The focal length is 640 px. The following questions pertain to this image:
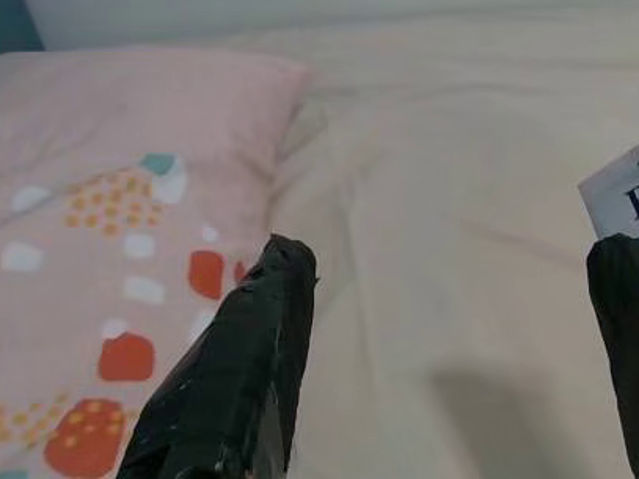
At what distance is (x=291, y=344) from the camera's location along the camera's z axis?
8.6 cm

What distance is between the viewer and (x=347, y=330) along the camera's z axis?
45.7 centimetres

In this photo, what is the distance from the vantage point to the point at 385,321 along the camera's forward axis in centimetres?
45.6

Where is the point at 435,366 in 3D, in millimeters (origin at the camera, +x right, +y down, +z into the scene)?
(75, 82, 414)

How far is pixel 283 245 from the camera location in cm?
10.2

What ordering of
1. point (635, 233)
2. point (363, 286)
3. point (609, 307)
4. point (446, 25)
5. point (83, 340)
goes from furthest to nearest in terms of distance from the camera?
1. point (446, 25)
2. point (363, 286)
3. point (83, 340)
4. point (635, 233)
5. point (609, 307)

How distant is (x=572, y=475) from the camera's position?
341 mm

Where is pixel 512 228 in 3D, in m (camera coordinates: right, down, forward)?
(0.157, -0.009, 0.511)

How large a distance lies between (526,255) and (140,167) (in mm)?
287

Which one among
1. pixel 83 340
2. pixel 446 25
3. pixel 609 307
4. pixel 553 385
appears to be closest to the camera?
pixel 609 307

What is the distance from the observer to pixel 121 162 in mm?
420

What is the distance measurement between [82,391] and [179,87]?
0.291 m

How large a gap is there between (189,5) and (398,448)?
0.712 metres

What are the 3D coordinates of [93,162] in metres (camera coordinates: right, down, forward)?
(-0.141, -0.049, 0.416)

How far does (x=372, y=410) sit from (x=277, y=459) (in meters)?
0.330

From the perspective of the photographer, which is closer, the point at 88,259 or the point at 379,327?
the point at 88,259

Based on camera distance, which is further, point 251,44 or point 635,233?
point 251,44

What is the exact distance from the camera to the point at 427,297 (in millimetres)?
467

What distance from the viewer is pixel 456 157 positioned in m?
0.598

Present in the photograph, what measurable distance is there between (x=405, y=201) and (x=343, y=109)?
189mm

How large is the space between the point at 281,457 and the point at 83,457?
221 mm

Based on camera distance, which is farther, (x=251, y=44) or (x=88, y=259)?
(x=251, y=44)

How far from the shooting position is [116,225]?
37.9cm
